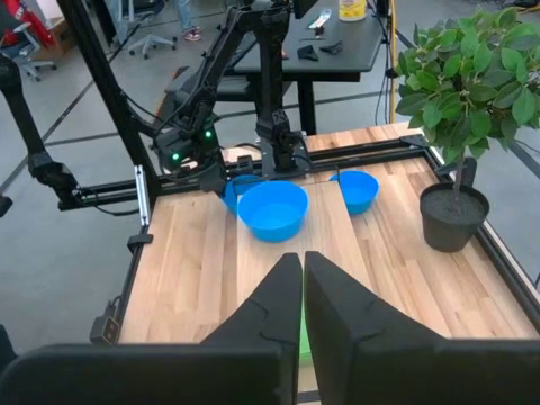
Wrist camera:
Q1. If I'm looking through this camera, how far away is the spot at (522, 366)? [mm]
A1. Somewhere near 37 millimetres.

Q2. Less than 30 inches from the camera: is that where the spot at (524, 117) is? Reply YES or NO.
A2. YES

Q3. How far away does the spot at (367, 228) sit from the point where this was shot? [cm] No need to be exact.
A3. Somewhere near 80 centimetres.

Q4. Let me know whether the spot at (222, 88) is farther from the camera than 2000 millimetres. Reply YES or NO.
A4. NO

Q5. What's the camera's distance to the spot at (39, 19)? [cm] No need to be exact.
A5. 412 centimetres from the camera.

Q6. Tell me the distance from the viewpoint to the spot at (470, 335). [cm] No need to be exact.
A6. Roughly 59 centimetres from the viewpoint.

